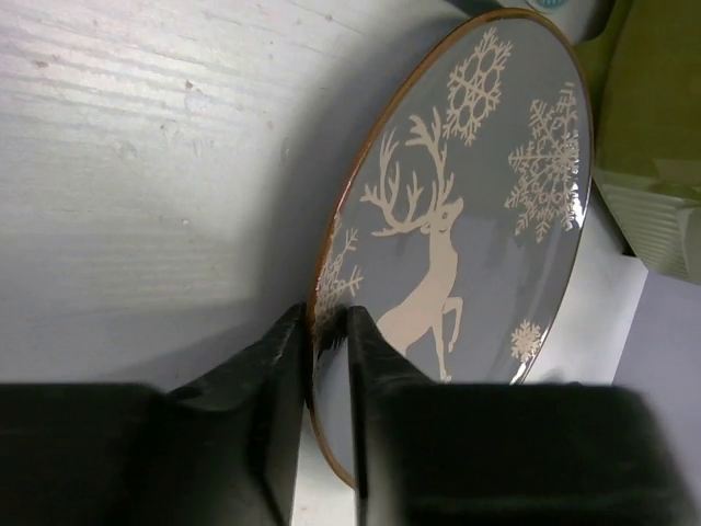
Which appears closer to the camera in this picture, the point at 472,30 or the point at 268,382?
the point at 268,382

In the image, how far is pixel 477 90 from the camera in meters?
0.161

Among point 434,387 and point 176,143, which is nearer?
point 434,387

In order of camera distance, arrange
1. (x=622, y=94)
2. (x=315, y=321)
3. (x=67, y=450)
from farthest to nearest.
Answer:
(x=622, y=94), (x=315, y=321), (x=67, y=450)

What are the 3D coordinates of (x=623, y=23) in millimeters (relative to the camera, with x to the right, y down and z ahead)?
(147, -127, 222)

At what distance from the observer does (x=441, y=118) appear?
0.155 metres

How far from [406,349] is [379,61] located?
116 millimetres

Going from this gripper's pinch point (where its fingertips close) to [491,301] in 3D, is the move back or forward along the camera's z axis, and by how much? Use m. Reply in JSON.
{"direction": "forward", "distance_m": 0.082}

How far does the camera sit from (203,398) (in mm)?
71

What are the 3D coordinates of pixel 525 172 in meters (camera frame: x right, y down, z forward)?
(0.089, -0.046, 0.209)

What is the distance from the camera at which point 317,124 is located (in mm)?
130

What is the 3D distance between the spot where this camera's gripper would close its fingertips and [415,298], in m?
0.050

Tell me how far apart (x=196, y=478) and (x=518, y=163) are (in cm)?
19.6

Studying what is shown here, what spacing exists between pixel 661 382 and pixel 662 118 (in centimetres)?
57.3

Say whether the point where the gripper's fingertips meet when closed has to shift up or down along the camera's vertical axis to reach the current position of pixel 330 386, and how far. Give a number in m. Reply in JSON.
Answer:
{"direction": "down", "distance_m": 0.025}

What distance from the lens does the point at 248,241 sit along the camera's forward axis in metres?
0.126

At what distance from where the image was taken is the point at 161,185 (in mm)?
104

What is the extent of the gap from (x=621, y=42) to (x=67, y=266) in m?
0.265

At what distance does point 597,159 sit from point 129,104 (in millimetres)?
248

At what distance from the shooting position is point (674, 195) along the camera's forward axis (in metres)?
0.232

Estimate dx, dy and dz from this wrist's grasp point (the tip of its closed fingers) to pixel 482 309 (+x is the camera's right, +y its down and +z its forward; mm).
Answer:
(80, 6, 78)

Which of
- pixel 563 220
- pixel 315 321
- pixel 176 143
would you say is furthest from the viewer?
pixel 563 220

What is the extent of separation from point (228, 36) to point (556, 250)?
22.1 centimetres

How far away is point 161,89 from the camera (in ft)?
0.322

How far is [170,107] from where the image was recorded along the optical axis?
0.330ft

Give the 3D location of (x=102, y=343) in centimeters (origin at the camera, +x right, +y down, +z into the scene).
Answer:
(-5.9, 1.9, 10.5)

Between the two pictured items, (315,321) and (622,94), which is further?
(622,94)
